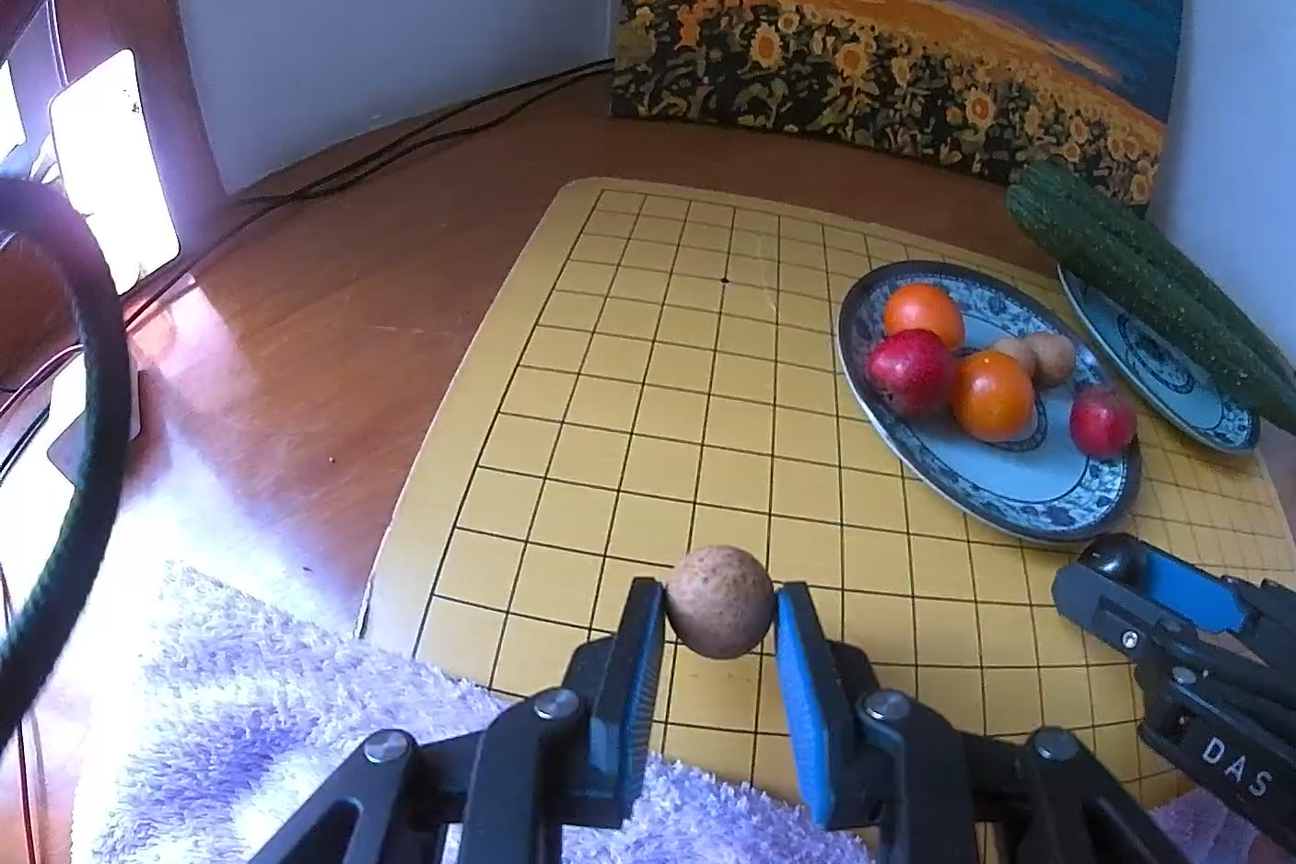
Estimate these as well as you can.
If the rule is 'grab the small brown speckled fruit near (x=718, y=593) unless it is closer to the camera than the small brown round fruit near (x=1051, y=348)', should the small brown speckled fruit near (x=718, y=593) be grabbed?
No.
If air were blown at the small brown round fruit near (x=1051, y=348) from the photo's middle outward, which way would the small brown round fruit near (x=1051, y=348) be pushed, left or right?
Right.
Suppose scene points in front of the lens get negative z values. Which object's z is the maximum of the two, the small brown speckled fruit near (x=718, y=593) or the dark fruit near (x=913, y=368)?
The small brown speckled fruit.
After a quarter turn clockwise of the image, which of the small brown speckled fruit near (x=718, y=593) or the dark fruit near (x=913, y=368) lies closer to the right edge?
The dark fruit.
Using clock directions with 12 straight ahead, is the dark fruit near (x=913, y=368) nearer 9 o'clock or 3 o'clock for someone behind the camera facing the same way?
3 o'clock.
If this photo were mirrored horizontally, would the small brown speckled fruit near (x=718, y=593) appear to the left or right of the dark fruit near (x=913, y=368)?
Right.
